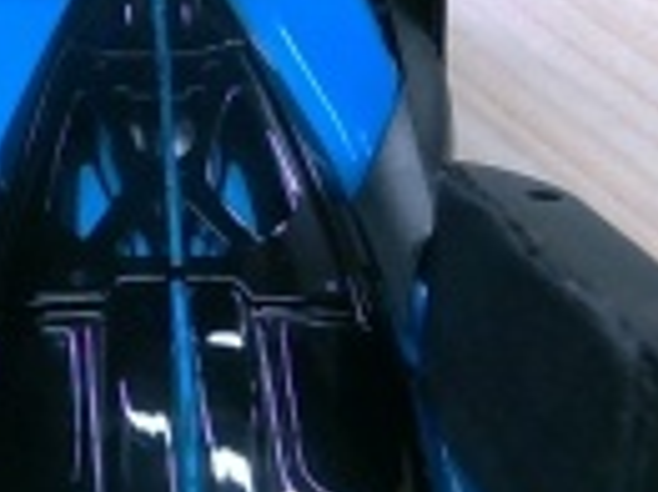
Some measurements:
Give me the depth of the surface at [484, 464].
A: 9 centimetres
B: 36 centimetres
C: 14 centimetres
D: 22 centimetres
A
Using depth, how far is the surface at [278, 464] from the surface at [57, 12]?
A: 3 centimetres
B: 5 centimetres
B
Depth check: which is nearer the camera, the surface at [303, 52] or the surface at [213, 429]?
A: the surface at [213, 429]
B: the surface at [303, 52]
A
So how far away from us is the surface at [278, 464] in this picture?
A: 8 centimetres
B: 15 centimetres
A
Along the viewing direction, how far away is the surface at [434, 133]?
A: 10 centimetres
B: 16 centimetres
A
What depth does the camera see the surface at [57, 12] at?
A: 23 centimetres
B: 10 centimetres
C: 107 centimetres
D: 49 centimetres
B
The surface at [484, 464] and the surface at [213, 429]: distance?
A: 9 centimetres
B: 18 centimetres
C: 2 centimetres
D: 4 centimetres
C
